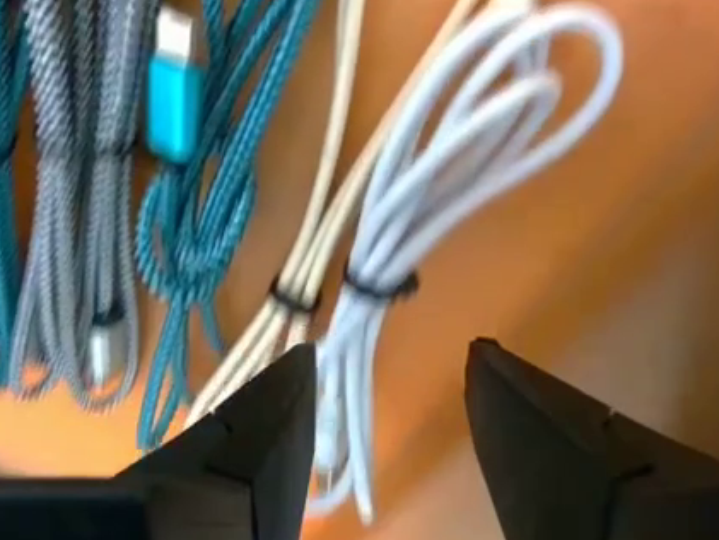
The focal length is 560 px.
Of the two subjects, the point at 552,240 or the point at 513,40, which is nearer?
the point at 513,40

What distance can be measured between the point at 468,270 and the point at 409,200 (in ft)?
0.100

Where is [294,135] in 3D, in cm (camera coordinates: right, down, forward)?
(-1.4, -3.0, 12.1)

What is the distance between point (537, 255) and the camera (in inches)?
5.11

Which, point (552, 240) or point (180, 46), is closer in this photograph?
point (180, 46)

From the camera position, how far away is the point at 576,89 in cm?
11.1

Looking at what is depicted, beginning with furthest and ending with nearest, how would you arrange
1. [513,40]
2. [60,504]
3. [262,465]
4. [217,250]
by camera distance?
[217,250] > [513,40] > [262,465] > [60,504]

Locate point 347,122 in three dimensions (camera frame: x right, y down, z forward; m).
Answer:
(-0.003, -0.032, 0.119)

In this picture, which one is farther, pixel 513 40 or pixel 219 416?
pixel 513 40

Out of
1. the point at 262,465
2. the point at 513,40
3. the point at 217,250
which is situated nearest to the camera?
the point at 262,465

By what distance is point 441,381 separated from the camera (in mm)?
150

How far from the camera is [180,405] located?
0.498 feet

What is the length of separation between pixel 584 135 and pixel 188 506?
0.105m

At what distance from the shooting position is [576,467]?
66mm

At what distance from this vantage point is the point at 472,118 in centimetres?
10.7

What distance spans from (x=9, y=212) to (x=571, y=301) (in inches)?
5.25

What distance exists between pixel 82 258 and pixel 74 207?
0.013 meters

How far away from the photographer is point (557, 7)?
0.335 ft

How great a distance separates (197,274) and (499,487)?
80 millimetres

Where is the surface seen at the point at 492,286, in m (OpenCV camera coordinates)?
(0.032, 0.004, 0.136)

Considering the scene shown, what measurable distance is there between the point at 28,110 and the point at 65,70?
0.022 metres

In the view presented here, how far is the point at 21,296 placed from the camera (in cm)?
13.0

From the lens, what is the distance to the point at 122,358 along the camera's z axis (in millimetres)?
140
